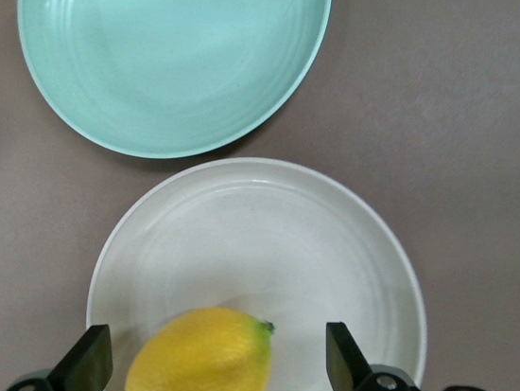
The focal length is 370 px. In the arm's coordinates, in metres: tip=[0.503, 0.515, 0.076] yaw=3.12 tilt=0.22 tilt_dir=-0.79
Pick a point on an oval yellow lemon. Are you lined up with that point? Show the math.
Oval yellow lemon: pixel (201, 368)
Spot straight below the gripper: (233, 306)
Gap right in the image ≈ -0.011 m
Gap up in the image ≈ -0.023 m
Image right, in the arm's axes = (cos(yaw), sin(yaw)) = (cos(3.12), sin(3.12)) = (-1.000, 0.022)
Image up, in the arm's axes = (-sin(yaw), cos(yaw)) = (-0.022, -1.000)
Move = gap right · image right + gap up · image up = -0.011 · (-1.000, 0.022) + (-0.023) · (-0.022, -1.000) = (0.012, 0.023) m
Target = tip + move = (0.503, 0.515) + (0.012, 0.023) = (0.515, 0.538) m
Length of the move = √(0.012² + 0.023²) = 0.026 m
Lined up (within 0.02 m)? 0.026 ≥ 0.02, so no
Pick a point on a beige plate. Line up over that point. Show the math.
Beige plate: pixel (260, 232)
Spot straight below the gripper: (233, 306)
Gap right in the image ≈ 0.012 m
Gap up in the image ≈ 0.038 m
Image right, in the arm's axes = (cos(yaw), sin(yaw)) = (cos(3.12), sin(3.12)) = (-1.000, 0.022)
Image up, in the arm's axes = (-sin(yaw), cos(yaw)) = (-0.022, -1.000)
Move = gap right · image right + gap up · image up = 0.012 · (-1.000, 0.022) + 0.038 · (-0.022, -1.000) = (-0.013, -0.038) m
Target = tip + move = (0.503, 0.515) + (-0.013, -0.038) = (0.490, 0.477) m
Length of the move = √((-0.013)² + (-0.038)²) = 0.040 m
Lined up already (within 0.02 m)? 0.040 ≥ 0.02, so no
